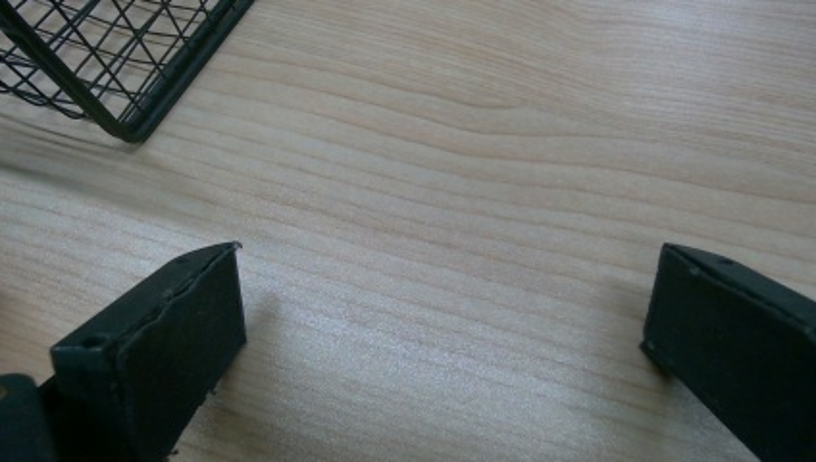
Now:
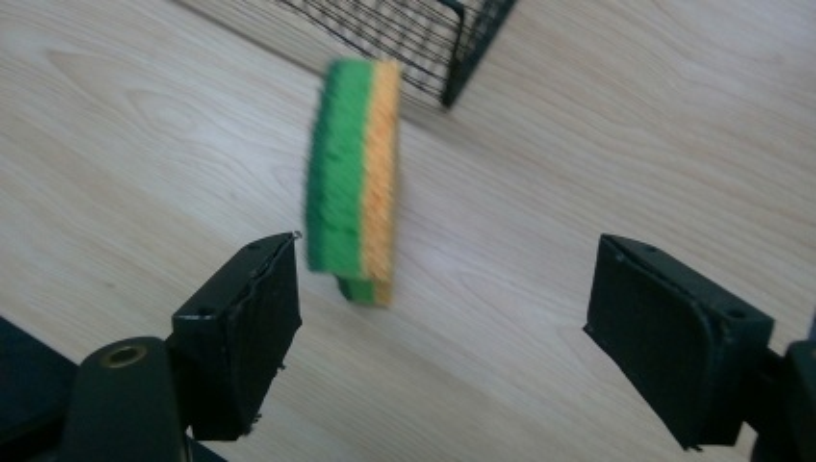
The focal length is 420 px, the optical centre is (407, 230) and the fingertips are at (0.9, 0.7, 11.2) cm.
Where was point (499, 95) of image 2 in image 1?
[246, 101]
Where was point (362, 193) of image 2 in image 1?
out of view
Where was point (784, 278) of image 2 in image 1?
out of view
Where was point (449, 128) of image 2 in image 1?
[137, 177]
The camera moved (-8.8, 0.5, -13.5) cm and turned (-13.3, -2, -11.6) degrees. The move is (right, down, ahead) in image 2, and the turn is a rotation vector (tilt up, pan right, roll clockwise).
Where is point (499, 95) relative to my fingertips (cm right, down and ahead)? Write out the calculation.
Same point in image 1: (246, 101)
Lens distortion: small
With the camera's turn undone = (246, 101) rotated by (13.3, 2, 11.6) degrees = (287, -46)
Shift in x = 287 − 499 = -212 px
Pixels from centre = 287 − 407 = -120 px
Depth = (focal length × move right − pixels from centre × move ahead) ÷ shift = (420 × (-8.8) − (-120) × (-13.5)) ÷ (-212) = (-3696 − 1620) ÷ (-212) = -5316 ÷ (-212) = 25.1 cm
Right of the camera = (x − centre x) × depth ÷ focal length = (499 − 407) × 25.1 ÷ 420 = 5.5 cm
Down from the camera = (y − centre y) × depth ÷ focal length = (95 − 230) × 25.1 ÷ 420 = -8.1 cm
From the fingertips = (right, down, depth) − fingertips = (5.5, -8.1, 25.1) − (0.9, 0.7, 11.2) = (4.6, -8.8, 13.9) cm
Between the fingers? no
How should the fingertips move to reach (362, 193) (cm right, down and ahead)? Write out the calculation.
Same point in image 1: out of view, so can't triangulate
Depth ≈ 13.0 cm
Right of the camera = (x − centre x) × depth ÷ focal length = (362 − 407) × 13.0 ÷ 420 = -1.4 cm
Down from the camera = (y − centre y) × depth ÷ focal length = (193 − 230) × 13.0 ÷ 420 = -1.1 cm
From the fingertips = (right, down, depth) − fingertips = (-1.4, -1.1, 13.0) − (0.9, 0.7, 11.2) = (-2.3, -1.8, 1.8) cm
Between the fingers? no
